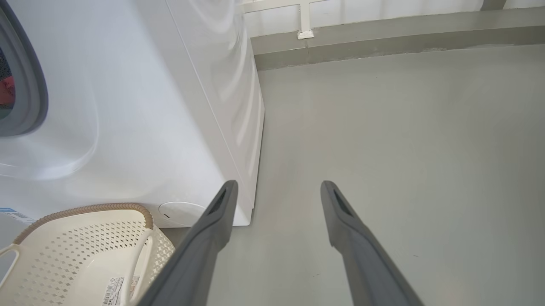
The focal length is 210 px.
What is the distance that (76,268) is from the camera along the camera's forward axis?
0.45 meters

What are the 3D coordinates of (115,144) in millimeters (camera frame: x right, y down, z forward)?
(-206, -35, 267)

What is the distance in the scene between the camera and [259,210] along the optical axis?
0.50 meters

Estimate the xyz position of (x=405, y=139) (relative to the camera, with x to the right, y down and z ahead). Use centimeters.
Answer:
(36.7, -8.8, 56.9)

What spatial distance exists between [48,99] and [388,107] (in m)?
0.79

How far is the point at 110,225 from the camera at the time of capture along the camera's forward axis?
413mm

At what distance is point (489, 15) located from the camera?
862 mm

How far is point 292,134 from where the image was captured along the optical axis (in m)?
0.66

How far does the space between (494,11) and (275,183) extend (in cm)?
136.2

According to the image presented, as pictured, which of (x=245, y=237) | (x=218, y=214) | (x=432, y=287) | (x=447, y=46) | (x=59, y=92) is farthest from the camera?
(x=447, y=46)

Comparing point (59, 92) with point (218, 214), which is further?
point (59, 92)

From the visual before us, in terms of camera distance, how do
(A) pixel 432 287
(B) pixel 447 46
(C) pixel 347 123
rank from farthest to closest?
(B) pixel 447 46
(C) pixel 347 123
(A) pixel 432 287

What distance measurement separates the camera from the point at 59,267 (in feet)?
1.37

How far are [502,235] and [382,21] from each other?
1.08 m

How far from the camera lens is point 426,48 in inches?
33.89

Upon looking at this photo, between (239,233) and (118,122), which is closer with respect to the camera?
(118,122)

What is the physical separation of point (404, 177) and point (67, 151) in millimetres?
655

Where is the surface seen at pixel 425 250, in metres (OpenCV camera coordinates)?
(0.287, 0.151, 0.382)

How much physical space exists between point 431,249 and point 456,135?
0.35 m

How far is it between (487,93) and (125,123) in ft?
3.21

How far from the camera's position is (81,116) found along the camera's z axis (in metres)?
0.26

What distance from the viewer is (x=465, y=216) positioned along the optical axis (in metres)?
0.41
